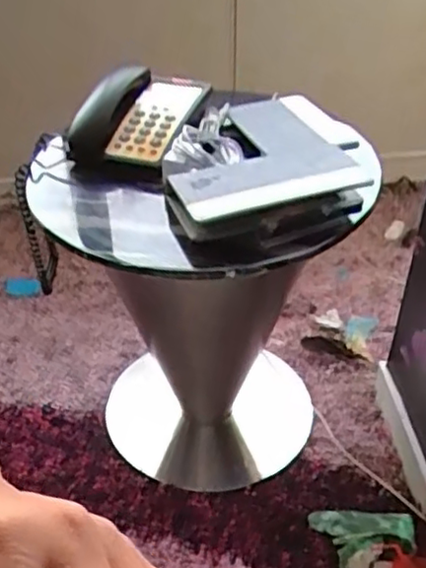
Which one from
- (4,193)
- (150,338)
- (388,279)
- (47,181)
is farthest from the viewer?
(4,193)

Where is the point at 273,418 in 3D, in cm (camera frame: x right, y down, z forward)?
(12.0, 26.7, 135.4)

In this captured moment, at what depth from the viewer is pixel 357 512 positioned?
3.623ft

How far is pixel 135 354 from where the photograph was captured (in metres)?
1.39

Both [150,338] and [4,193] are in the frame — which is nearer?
[150,338]

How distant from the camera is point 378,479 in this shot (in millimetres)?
1158

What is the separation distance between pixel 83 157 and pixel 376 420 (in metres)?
0.70

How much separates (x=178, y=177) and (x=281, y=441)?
27.01 inches

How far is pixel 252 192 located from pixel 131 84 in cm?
31.6

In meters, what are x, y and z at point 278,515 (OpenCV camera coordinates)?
(0.109, 0.382, 1.117)

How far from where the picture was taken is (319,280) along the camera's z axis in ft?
5.08

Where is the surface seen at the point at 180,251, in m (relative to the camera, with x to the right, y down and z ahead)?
(-0.039, -0.038, 0.842)

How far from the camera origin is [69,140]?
0.96m

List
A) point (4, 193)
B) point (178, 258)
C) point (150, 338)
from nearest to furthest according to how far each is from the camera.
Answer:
1. point (178, 258)
2. point (150, 338)
3. point (4, 193)

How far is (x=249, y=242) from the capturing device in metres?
0.81

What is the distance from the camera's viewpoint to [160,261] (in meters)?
0.82

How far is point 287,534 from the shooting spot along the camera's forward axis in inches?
42.73

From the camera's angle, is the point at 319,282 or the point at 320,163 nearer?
the point at 320,163

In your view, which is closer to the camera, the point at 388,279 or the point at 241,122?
the point at 241,122

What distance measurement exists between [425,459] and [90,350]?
0.67 meters

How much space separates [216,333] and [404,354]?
1.241 feet

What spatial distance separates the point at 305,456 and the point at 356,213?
1.624 ft

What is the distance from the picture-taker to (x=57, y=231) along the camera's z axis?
855 millimetres
